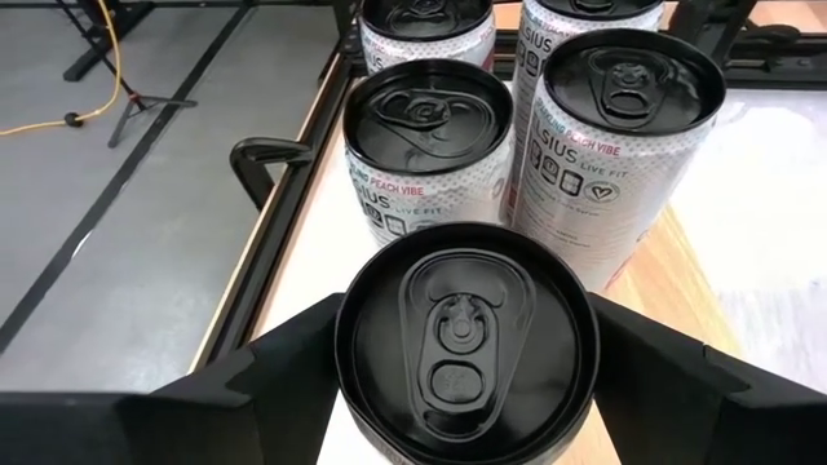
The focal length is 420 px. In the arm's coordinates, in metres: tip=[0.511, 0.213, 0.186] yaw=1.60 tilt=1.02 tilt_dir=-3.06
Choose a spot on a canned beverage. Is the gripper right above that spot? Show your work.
Canned beverage: at (465, 339)
Spot straight below the gripper: (455, 309)
Gap right in the image ≈ 0.003 m
Gap up in the image ≈ -0.017 m
Image right, in the arm's axes = (cos(yaw), sin(yaw)) = (cos(1.60), sin(1.60)) = (-0.029, 1.000)
Image up, in the arm's axes = (-sin(yaw), cos(yaw)) = (-1.000, -0.029)
Move = gap right * image right + gap up * image up = 0.003 * (-0.029, 1.000) + (-0.017) * (-1.000, -0.029) = (0.017, 0.003) m
Target = tip + move = (0.511, 0.213) + (0.017, 0.003) = (0.528, 0.216) m
Distance to move = sqrt(0.017^2 + 0.003^2) = 0.017 m
Lined up (within 0.02 m)? 0.017 < 0.02, so yes
